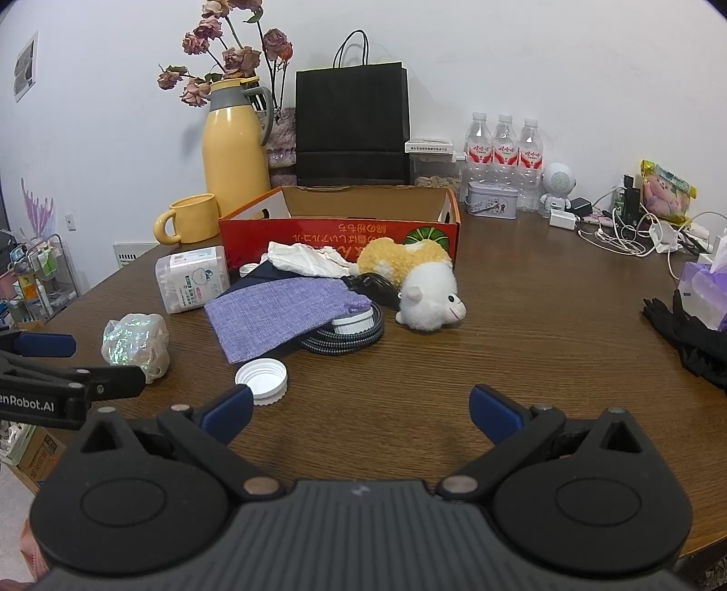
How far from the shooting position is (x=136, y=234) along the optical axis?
1.112 metres

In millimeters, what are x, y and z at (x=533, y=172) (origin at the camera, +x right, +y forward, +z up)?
(396, 673, 303)

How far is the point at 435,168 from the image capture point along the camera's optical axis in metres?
0.668

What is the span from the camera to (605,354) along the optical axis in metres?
0.275

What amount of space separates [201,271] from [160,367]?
130 millimetres

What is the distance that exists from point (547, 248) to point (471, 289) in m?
0.237

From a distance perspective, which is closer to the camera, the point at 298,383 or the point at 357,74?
the point at 298,383

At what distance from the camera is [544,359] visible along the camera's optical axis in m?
0.279

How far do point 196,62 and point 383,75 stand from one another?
618mm

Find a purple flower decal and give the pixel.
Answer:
(38, 210)

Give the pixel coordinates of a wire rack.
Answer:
(42, 272)

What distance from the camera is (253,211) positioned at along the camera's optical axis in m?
0.533

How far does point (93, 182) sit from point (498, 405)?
5.289ft

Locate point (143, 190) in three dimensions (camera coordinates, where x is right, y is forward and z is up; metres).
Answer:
(-0.802, 1.006, 0.415)

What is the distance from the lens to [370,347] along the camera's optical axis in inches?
12.16

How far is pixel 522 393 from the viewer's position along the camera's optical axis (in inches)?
9.68

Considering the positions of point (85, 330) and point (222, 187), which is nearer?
point (85, 330)

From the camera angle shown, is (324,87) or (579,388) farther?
(324,87)

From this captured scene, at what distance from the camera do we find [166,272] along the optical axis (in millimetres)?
333
